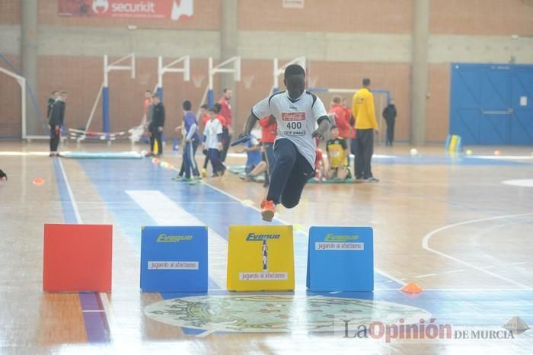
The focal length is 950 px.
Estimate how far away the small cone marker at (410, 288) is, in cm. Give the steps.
Opposite edges: (401, 290), (423, 290)
Physical size across the line of sight: about 21.5 cm
Apparent size = 423 - 401 = 22 px
Distance = focal length * physical size / apparent size = 950 * 21.5 / 22 = 928.4 cm
